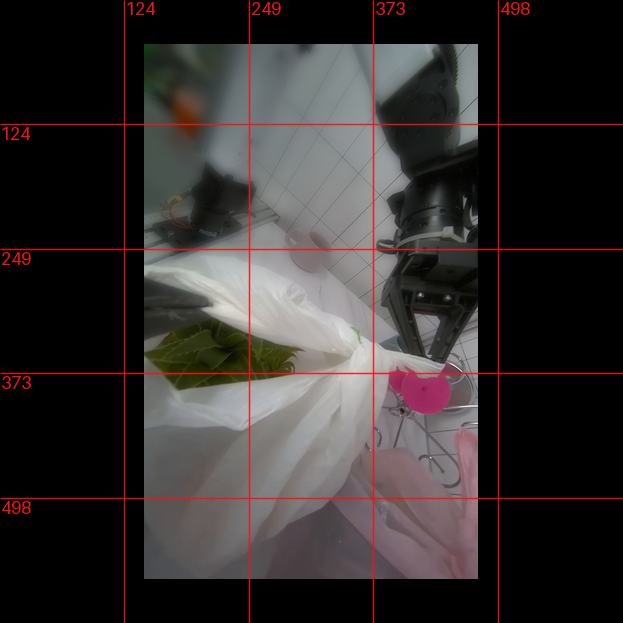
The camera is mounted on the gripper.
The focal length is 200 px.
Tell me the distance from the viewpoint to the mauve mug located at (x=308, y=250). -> I'd estimate 57.3 cm.
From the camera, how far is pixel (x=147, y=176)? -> Somewhere near 44.5 cm.
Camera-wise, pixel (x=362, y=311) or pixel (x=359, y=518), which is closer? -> Should be pixel (x=359, y=518).
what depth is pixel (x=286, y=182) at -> About 61.8 cm from the camera.
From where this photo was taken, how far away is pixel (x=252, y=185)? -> Roughly 37.2 cm from the viewpoint.
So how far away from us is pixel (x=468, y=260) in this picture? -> Somewhere near 15.8 cm.
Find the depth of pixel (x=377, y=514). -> Its depth is about 23.1 cm.
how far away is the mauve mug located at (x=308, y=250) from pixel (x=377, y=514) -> My estimate is 54.2 cm.
